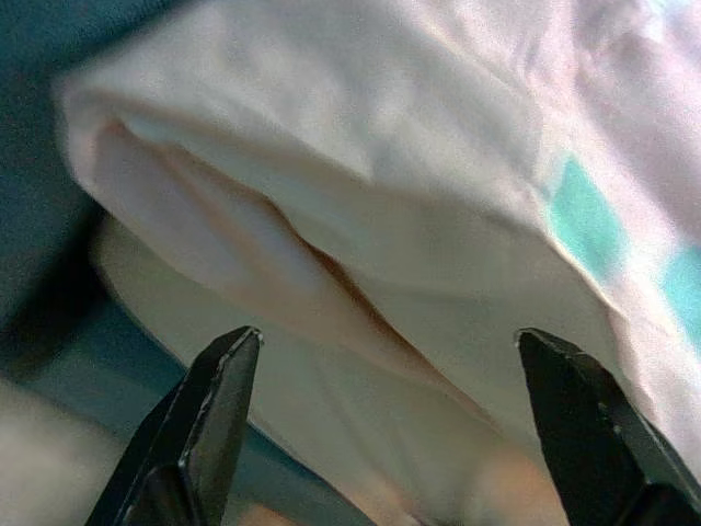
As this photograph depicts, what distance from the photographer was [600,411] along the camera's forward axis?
80 millimetres

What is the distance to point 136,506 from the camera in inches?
2.54

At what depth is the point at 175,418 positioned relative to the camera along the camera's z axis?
2.96 inches

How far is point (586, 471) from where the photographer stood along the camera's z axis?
8.1 cm

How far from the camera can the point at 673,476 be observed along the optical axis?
0.07 meters

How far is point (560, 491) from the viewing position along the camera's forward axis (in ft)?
0.29

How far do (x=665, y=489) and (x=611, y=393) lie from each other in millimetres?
18

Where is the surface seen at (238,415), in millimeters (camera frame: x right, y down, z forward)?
(-24, 32, 91)

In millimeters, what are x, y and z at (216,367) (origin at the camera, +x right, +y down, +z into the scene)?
(-27, 21, 87)

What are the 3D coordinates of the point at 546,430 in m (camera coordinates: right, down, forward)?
(0.041, 0.037, 0.097)

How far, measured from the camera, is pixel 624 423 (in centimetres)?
7.6

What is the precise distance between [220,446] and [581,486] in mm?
66

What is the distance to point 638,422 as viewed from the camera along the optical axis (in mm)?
77

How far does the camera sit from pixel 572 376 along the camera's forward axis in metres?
0.09

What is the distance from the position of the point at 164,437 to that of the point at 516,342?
0.10 metres

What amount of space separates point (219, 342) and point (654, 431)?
0.277ft
